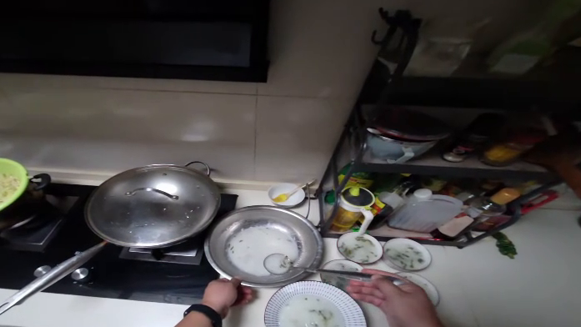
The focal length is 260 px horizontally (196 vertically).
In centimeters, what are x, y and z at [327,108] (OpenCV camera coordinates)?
(11.9, -24.2, 103.0)

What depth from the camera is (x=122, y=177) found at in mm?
612

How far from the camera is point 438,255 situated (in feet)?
2.394

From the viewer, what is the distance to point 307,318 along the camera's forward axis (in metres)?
0.475

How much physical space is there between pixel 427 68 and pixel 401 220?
488 mm

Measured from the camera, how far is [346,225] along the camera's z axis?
728mm

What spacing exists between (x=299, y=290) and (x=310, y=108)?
32.71 inches

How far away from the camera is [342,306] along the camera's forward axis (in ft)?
1.673

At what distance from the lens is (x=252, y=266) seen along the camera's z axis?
60.3 cm

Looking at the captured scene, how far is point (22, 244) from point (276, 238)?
0.723 metres

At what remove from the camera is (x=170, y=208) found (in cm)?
56.5

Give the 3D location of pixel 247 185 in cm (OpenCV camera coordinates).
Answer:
(-14.2, 9.6, 84.6)

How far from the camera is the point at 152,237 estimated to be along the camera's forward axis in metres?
0.482

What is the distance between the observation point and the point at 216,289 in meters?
0.422

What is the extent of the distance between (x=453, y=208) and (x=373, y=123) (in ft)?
1.278

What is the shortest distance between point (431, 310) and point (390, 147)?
1.226 feet

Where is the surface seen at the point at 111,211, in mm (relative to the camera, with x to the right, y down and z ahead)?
(-418, 137, 530)

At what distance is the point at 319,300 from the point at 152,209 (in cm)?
47.8
